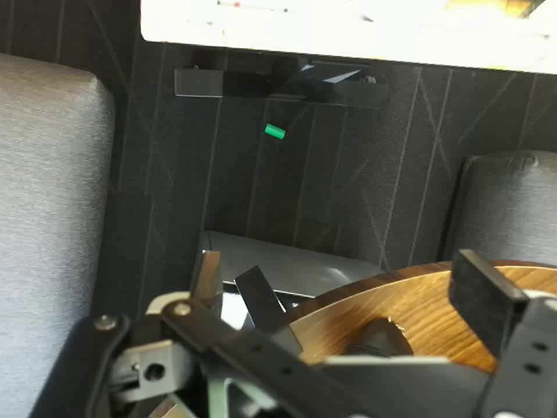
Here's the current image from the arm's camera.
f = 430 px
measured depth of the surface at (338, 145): 135.3 cm.
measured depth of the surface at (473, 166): 136.7 cm.
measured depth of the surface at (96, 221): 100.4 cm.
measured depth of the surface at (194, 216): 132.6 cm.
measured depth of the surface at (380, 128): 136.1 cm.
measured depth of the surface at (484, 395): 7.7 cm.
